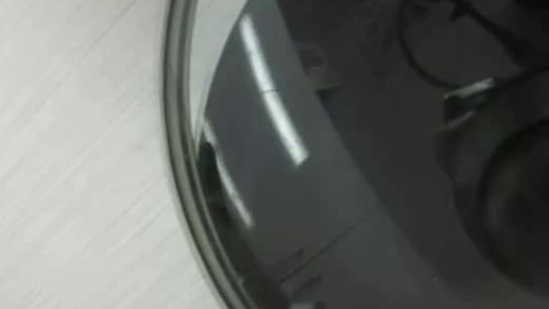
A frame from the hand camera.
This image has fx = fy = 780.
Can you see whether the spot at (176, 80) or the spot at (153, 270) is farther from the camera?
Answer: The spot at (153, 270) is further away.
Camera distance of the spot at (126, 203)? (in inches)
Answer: 16.2 in.
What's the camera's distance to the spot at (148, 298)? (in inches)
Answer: Its depth is about 16.9 in.
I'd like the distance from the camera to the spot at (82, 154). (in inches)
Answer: Around 16.1 in.
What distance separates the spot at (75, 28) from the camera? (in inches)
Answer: I'd estimate 15.3 in.
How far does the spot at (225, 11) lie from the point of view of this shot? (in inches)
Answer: It's roughly 9.6 in from the lens.
